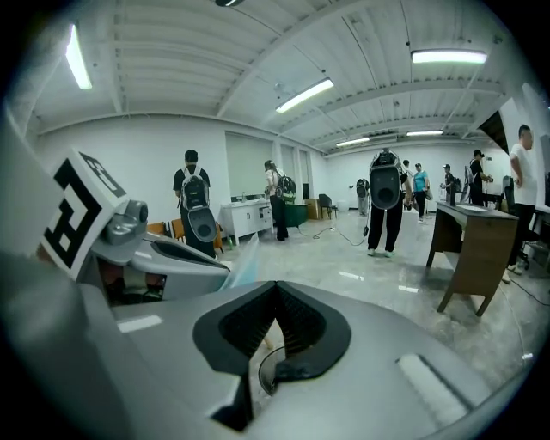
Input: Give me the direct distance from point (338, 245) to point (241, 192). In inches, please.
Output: Best guess: 93.9 in.
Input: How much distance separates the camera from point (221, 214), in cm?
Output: 257.7 cm from the camera.
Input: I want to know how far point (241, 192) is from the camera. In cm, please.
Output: Maybe 303.0 cm.
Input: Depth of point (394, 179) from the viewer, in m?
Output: It's 1.008 m away.
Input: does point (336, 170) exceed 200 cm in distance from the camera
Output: yes
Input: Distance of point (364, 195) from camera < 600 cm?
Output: yes
